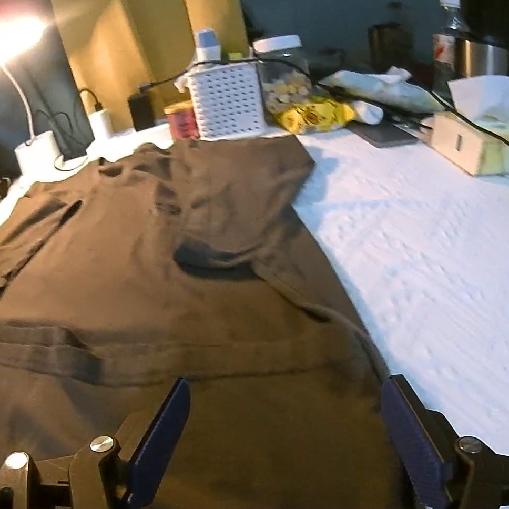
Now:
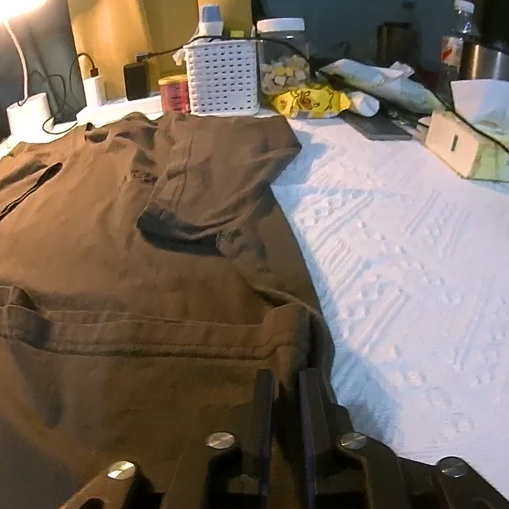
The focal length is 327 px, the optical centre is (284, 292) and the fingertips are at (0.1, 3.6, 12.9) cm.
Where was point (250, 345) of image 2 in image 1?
[302, 360]
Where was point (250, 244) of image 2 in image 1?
[285, 266]
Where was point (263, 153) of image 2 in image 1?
[281, 174]
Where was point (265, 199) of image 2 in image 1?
[291, 221]
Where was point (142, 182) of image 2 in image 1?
[168, 214]
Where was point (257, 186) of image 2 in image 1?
[282, 208]
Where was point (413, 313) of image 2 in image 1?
[440, 314]
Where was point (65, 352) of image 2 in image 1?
[120, 385]
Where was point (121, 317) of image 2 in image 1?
[171, 346]
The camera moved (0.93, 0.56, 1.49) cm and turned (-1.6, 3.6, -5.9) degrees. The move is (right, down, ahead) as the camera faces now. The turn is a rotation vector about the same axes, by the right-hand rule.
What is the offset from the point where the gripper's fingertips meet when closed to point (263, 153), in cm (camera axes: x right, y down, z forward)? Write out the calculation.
Match in image 1: (281, 174)
Lens distortion: too large to triangulate
Depth by eye ~ 27.8 cm
Right of the camera ~ -1.9 cm
Down from the camera ~ -12.7 cm
Offset = (right, down, depth) - fingertips = (-1.9, -12.7, 27.8) - (0.1, 3.6, 12.9) = (-2.0, -16.3, 14.9) cm
Between the fingers? no
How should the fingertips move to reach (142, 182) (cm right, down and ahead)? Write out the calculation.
Match in image 1: (168, 214)
Lens distortion: too large to triangulate
Depth by eye ~ 25.1 cm
Right of the camera ~ -12.2 cm
Down from the camera ~ -9.5 cm
Offset = (right, down, depth) - fingertips = (-12.2, -9.5, 25.1) - (0.1, 3.6, 12.9) = (-12.3, -13.1, 12.2) cm
Between the fingers? no
